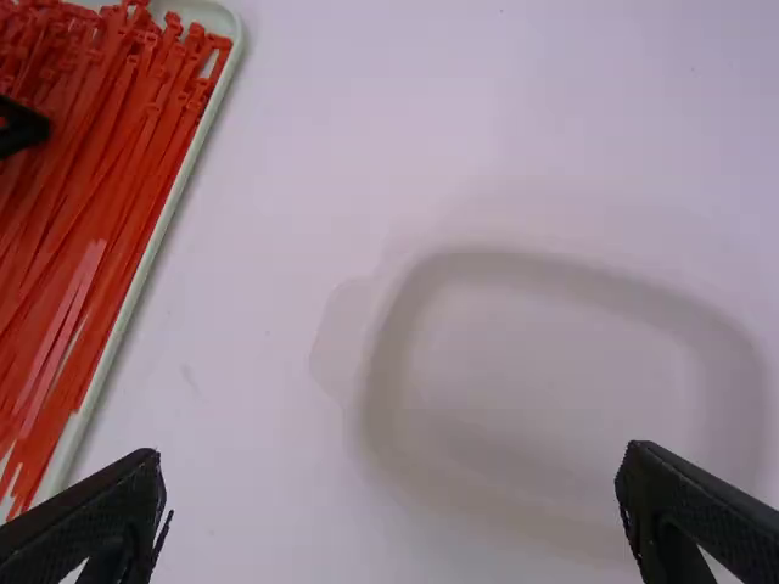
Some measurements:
> How far must the fingertips go to be at the white dish at (548, 378) in millimetres?
about 186 millimeters
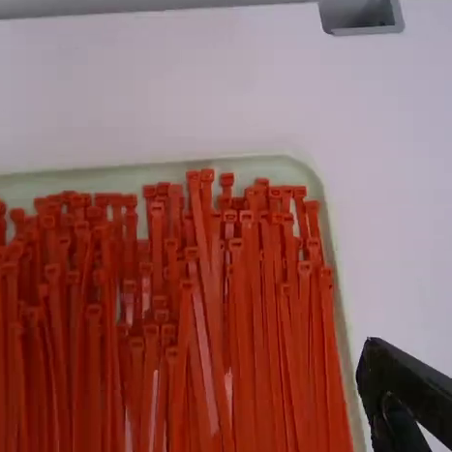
> How far must the fingertips go to be at the tray at (128, 169) in millimetres?
about 181 millimeters
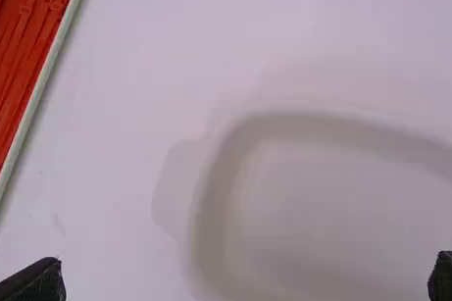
> How far must the fingertips go to be at the shallow white rounded-rectangle plastic dish at (344, 121) in millimetres?
about 205 millimeters
